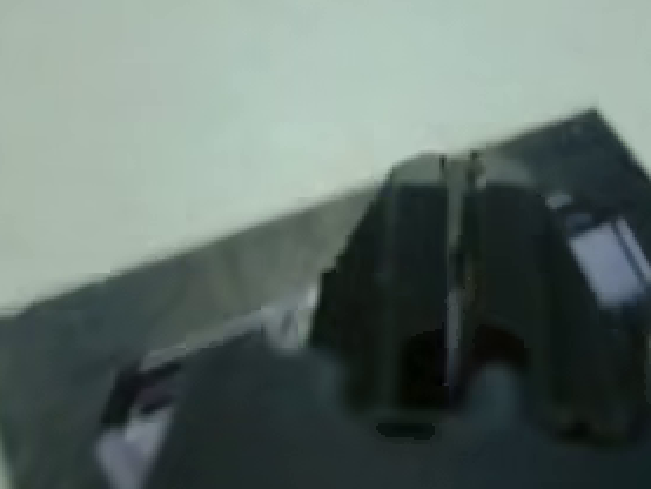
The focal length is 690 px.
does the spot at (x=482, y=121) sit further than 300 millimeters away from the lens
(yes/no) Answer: No
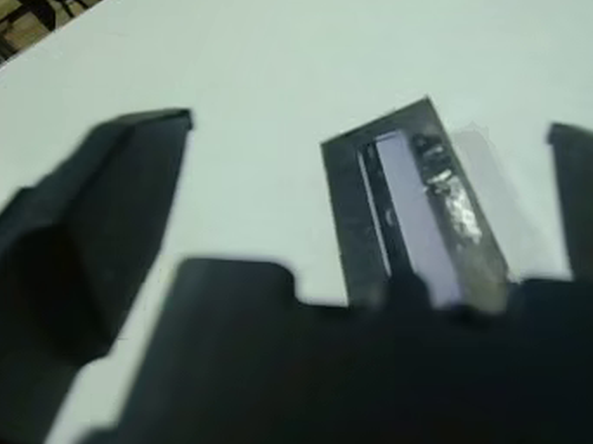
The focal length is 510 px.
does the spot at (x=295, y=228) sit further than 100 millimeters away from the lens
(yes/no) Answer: Yes
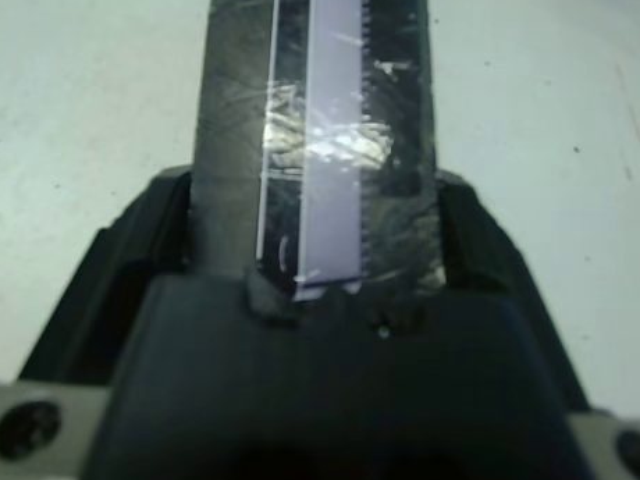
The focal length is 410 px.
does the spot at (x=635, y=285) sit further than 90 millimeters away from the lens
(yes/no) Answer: Yes
